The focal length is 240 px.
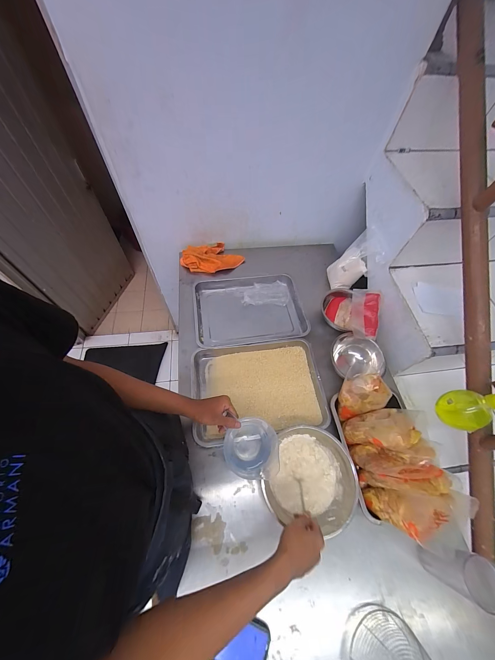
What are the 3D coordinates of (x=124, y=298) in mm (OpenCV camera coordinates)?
(-1019, -263, 1993)

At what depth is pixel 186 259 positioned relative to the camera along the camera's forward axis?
3.233ft

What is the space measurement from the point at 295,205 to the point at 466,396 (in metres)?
0.787

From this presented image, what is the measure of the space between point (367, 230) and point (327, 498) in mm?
847

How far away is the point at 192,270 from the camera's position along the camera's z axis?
99.2cm

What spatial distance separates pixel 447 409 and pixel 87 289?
2.052m

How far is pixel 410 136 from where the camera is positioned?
731 millimetres

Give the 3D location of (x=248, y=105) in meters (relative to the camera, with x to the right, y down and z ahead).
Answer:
(0.002, -0.416, 0.444)

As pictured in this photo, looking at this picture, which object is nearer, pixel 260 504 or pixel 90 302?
pixel 260 504

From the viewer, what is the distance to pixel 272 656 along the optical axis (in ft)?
1.596

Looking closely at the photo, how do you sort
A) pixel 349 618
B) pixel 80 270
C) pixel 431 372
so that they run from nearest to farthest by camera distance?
pixel 349 618 → pixel 431 372 → pixel 80 270

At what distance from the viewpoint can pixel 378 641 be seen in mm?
487

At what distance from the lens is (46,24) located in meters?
0.575

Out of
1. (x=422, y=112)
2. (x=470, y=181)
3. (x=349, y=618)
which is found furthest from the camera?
(x=422, y=112)

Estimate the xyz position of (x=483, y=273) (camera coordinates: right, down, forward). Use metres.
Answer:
(0.567, -0.136, 0.576)

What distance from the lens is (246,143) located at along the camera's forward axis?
587 mm

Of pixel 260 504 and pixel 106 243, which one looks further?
pixel 106 243

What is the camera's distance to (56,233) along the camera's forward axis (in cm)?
145.7

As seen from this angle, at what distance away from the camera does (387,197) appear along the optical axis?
2.519 ft

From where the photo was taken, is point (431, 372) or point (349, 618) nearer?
point (349, 618)

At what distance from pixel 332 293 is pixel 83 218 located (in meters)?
1.649

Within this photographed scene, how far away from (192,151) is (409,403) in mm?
1020

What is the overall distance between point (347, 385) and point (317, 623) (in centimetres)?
51.3
